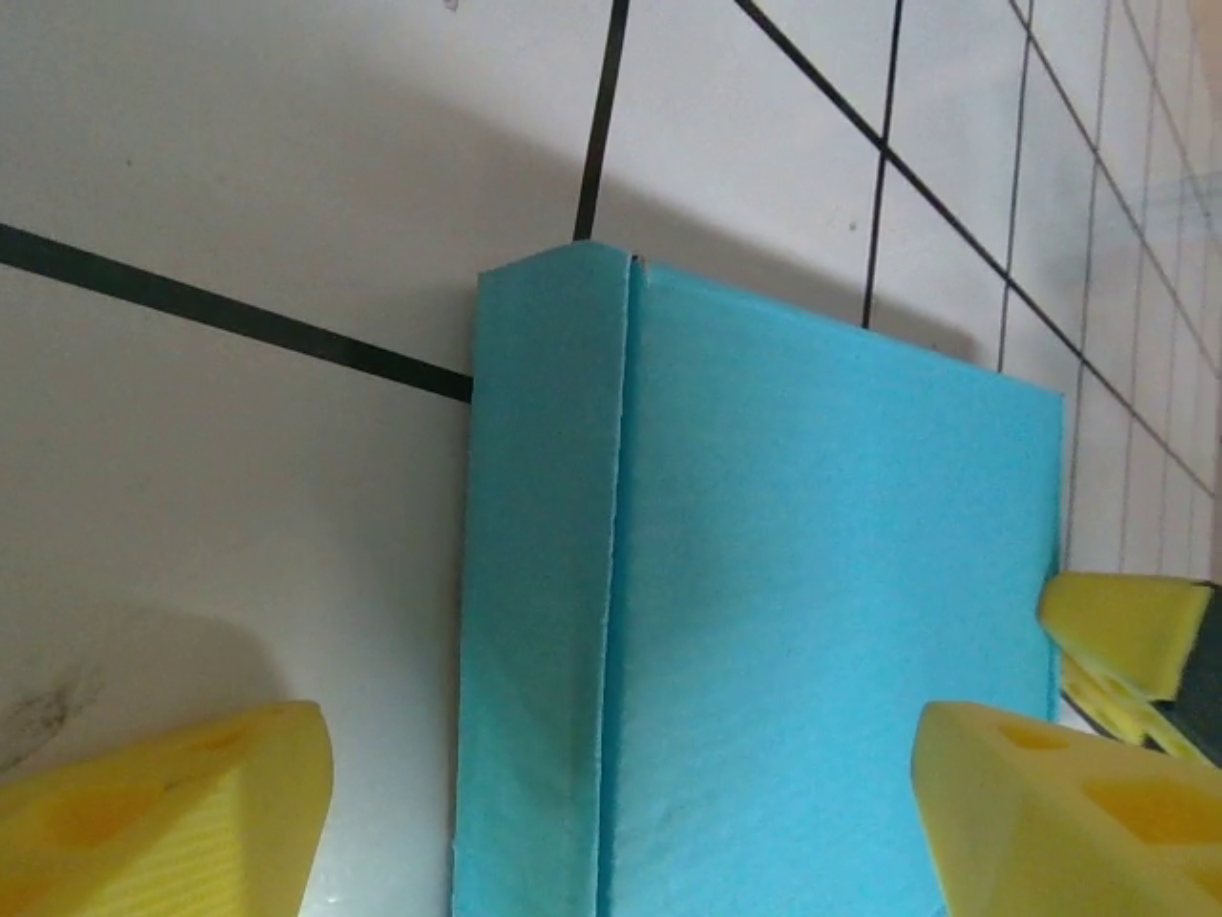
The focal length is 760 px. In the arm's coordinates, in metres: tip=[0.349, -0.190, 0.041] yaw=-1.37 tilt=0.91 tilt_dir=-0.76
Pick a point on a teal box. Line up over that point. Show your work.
Teal box: pixel (760, 524)
Going straight down, the gripper lands at: (594, 729)
Error right in the picture ≈ 0.033 m
Error up in the picture ≈ 0.025 m
Picture right, in the arm's axes = (cos(yaw), sin(yaw)) = (cos(-1.37), sin(-1.37)) = (0.199, -0.980)
Picture up, in the arm's axes = (-sin(yaw), cos(yaw)) = (0.980, 0.199)
Move = error right × picture right + error up × picture up = 0.033 × (0.199, -0.980) + 0.025 × (0.980, 0.199) = (0.031, -0.027) m
Goal = tip + move = (0.349, -0.190) + (0.031, -0.027) = (0.380, -0.217) m
Distance to move = √(0.031² + (-0.027)²) = 0.041 m
Already lined up (within 0.02 m)? 0.041 ≥ 0.02, so no
